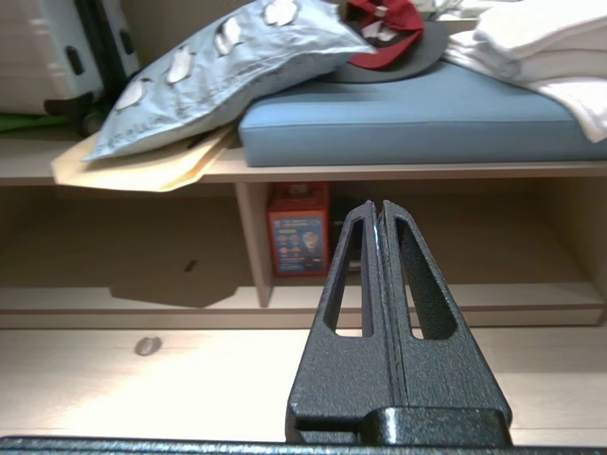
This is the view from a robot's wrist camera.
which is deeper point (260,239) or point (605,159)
Between point (260,239) and point (605,159), the greater distance from the camera belongs to point (260,239).
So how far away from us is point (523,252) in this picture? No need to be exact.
The distance between the lens and point (523,252) is 102 cm.
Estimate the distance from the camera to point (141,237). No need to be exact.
Relative to the camera, point (141,237) sits at a depth of 122 cm.
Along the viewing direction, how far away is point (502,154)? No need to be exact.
The camera's distance to point (502,154) comes out to 71 cm.
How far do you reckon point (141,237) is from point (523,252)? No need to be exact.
The direct distance between point (141,237) and point (523,252) works out to 104 cm.
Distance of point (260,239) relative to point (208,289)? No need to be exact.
distance from point (208,289) to point (260,239) is roughly 23 cm
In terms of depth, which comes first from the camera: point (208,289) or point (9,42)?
Depth-wise, of point (208,289) and point (9,42), the nearer is point (9,42).
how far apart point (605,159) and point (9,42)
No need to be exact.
The vector from point (605,159) to point (9,42) has a length of 111 cm.
